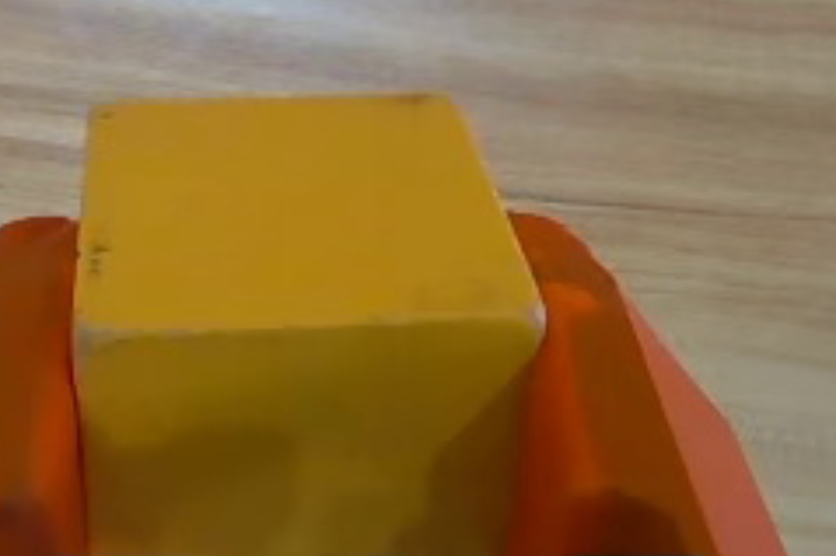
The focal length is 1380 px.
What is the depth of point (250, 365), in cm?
11.6
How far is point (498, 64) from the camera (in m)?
0.25
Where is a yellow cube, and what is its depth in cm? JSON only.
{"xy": [309, 326], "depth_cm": 11.4}
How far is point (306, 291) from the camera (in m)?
0.12
